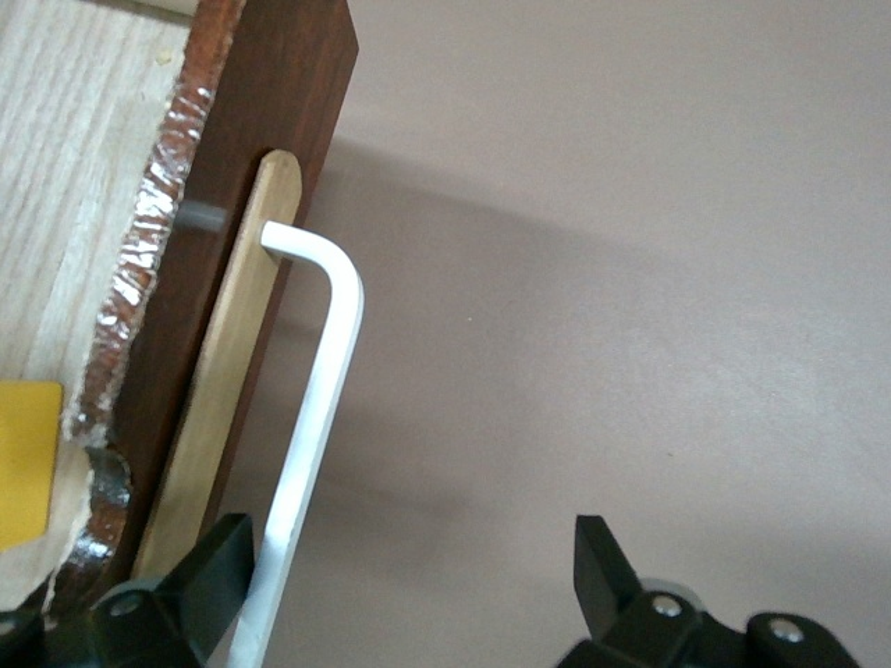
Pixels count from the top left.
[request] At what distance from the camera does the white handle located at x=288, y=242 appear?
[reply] The white handle located at x=288, y=242 sits about 14.8cm away.
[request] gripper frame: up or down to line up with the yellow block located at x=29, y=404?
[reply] Move the gripper up.
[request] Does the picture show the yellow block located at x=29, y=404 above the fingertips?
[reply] Yes.
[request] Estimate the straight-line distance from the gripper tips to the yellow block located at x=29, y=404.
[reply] Around 13.2cm, I'd say.
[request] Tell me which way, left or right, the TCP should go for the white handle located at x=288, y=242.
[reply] The answer is left.
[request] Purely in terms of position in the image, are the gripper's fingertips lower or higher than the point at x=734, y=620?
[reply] In the image, the gripper's fingertips appear higher than the point at x=734, y=620.
